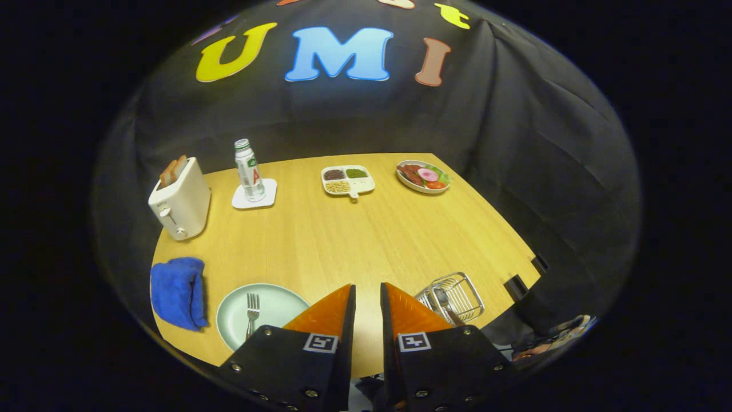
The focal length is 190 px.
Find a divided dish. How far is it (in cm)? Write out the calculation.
Location: (347, 180)
Edge pixels: (322, 181), (374, 181)
Span in the image = 374 − 322 = 52 px
Physical span ≈ 16.2 cm
Distance from the camera = focal length × physical span ÷ span in the image = 190 × 16.2 ÷ 52 = 59.2 cm
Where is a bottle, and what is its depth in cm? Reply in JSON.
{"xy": [249, 170], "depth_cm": 37.9}
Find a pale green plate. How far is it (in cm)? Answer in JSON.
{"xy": [281, 298], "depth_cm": 26.5}
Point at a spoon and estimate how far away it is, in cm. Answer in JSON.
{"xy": [445, 302], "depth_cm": 28.5}
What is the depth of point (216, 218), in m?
0.384
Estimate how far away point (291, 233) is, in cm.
39.8
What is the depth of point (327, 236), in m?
0.408
